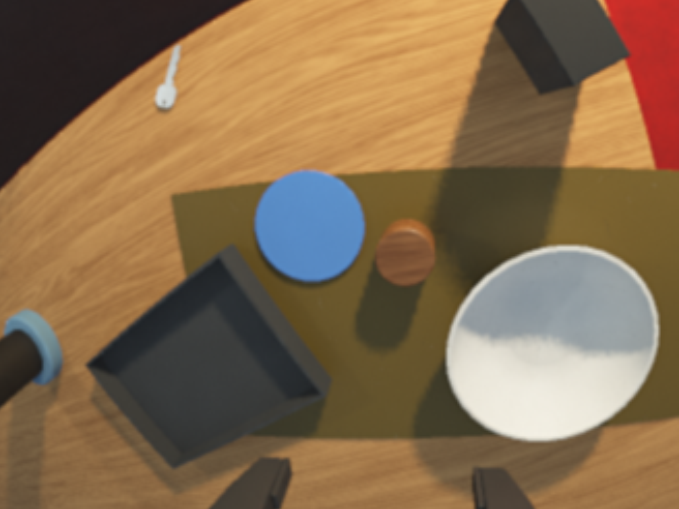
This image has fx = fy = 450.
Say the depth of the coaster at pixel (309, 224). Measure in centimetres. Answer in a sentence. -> The camera's distance to the coaster at pixel (309, 224) comes out to 35.1 centimetres.
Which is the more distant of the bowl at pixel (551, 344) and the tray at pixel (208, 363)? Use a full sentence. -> Of the bowl at pixel (551, 344) and the tray at pixel (208, 363), the one with the larger depth is the tray.
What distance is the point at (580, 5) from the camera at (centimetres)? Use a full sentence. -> The camera is separated from the point at (580, 5) by 19.9 centimetres.
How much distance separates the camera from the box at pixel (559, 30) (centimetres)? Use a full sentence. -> Judging by eye, the box at pixel (559, 30) is 20.6 centimetres from the camera.
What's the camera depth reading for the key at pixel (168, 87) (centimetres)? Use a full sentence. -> The camera is separated from the key at pixel (168, 87) by 34.5 centimetres.
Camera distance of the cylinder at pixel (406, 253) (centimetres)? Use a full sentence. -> The cylinder at pixel (406, 253) is at a depth of 31.2 centimetres.
